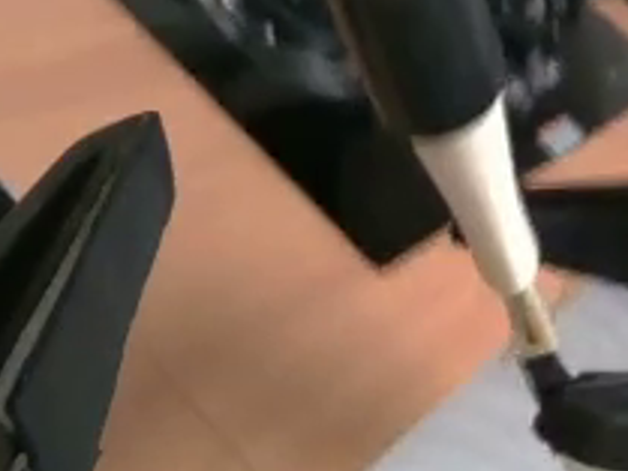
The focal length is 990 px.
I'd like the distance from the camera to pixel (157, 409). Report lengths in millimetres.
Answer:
It's roughly 528 millimetres from the lens.
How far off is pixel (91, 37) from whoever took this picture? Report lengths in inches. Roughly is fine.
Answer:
About 28 inches from the camera.
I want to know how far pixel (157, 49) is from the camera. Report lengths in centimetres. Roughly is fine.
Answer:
Depth: 75 centimetres.
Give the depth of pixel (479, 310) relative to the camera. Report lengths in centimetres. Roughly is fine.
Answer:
It's 73 centimetres away.
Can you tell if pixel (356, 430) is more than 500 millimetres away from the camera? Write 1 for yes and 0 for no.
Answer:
1
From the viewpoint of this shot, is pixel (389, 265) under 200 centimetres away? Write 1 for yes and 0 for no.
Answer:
1
